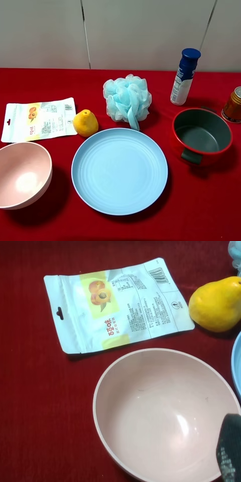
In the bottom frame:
Among the pale pink bowl seen at (x=160, y=411) and the white snack pouch seen at (x=120, y=302), the end effector's fingertips are closer to the pale pink bowl.
